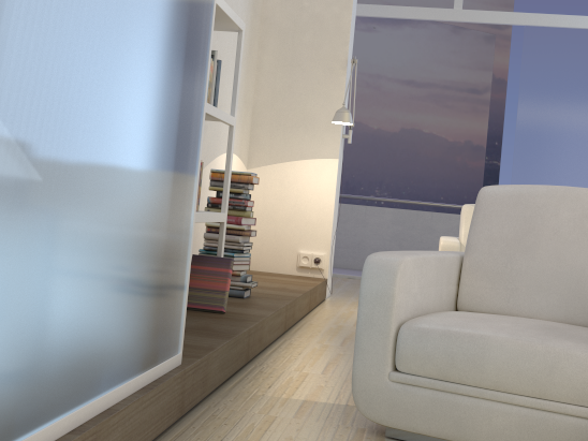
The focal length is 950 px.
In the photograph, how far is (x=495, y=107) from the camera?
17.4 meters

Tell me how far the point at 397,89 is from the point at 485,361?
514 inches

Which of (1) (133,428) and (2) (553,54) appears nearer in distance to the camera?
(1) (133,428)

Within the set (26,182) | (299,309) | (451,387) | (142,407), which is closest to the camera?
(26,182)

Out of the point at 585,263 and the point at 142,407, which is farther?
the point at 585,263

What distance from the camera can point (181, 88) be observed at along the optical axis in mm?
2701

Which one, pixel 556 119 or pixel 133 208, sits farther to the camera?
pixel 556 119

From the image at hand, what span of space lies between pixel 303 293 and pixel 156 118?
354 cm

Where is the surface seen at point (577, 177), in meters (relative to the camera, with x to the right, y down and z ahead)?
(2.82, -0.43, 9.65)

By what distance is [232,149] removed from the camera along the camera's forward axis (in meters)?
4.58

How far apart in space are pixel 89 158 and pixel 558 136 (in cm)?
829

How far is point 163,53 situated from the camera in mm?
2484

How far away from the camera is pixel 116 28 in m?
2.10

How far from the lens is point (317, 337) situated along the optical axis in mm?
5199

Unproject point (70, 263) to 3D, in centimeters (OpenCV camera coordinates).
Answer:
(-47, 9, 196)

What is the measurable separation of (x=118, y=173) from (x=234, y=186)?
305 centimetres

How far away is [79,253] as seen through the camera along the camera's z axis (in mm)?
2016

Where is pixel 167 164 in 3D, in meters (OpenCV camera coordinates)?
(-0.35, -0.16, 2.64)

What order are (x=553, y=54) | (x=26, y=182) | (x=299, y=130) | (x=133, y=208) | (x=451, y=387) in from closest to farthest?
(x=26, y=182) < (x=133, y=208) < (x=451, y=387) < (x=299, y=130) < (x=553, y=54)

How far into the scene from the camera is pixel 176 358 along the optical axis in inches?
116

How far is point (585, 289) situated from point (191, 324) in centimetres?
158

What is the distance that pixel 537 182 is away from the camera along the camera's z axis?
382 inches

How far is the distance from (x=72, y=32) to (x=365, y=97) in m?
13.6
